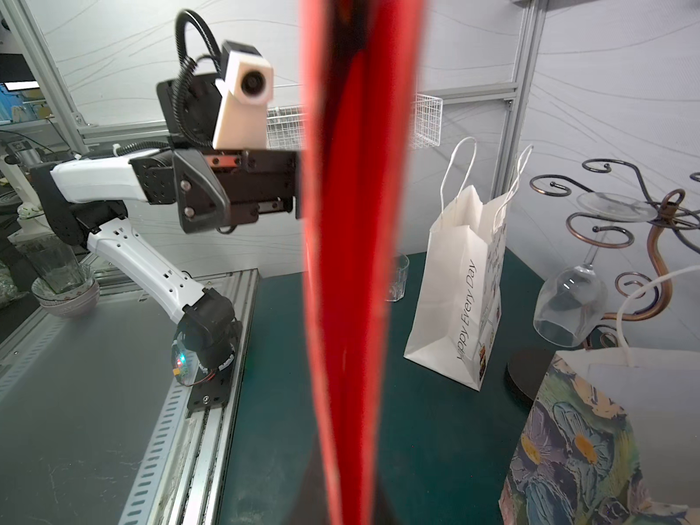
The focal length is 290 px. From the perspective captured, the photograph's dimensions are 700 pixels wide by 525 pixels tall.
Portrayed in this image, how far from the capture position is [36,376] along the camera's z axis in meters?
0.578

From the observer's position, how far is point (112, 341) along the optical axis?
2.134ft

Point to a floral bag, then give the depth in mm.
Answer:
(587, 445), 248 mm

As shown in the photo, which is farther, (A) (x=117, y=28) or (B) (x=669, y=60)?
(A) (x=117, y=28)

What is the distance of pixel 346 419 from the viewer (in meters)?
0.084

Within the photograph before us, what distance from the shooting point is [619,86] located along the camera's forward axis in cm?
53.6

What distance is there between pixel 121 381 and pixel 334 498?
69.5cm

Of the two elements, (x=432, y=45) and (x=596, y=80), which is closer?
(x=596, y=80)

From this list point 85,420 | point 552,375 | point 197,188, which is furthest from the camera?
point 85,420

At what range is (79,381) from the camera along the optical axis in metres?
0.567

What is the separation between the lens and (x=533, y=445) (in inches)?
12.09

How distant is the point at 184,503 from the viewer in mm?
412

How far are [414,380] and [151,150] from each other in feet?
1.787

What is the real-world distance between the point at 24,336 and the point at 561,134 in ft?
4.287

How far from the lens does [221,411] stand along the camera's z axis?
51.2 cm

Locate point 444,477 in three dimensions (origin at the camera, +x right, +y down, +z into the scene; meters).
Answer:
(0.134, 0.285, 0.434)

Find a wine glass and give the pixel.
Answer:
(565, 300)

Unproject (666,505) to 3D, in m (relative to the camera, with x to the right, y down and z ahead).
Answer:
(0.181, 0.131, 0.181)

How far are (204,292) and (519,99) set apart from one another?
829mm
